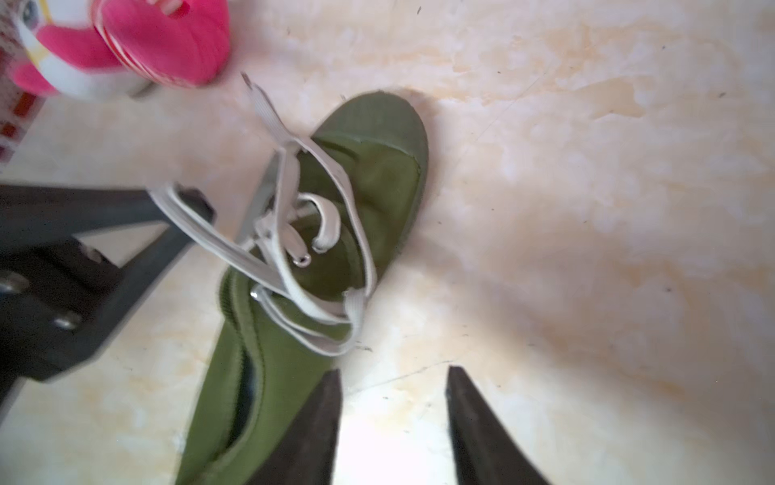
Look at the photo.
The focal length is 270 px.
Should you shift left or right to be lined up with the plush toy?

Left.

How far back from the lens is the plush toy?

9 inches.

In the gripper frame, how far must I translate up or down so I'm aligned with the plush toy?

5 inches up.

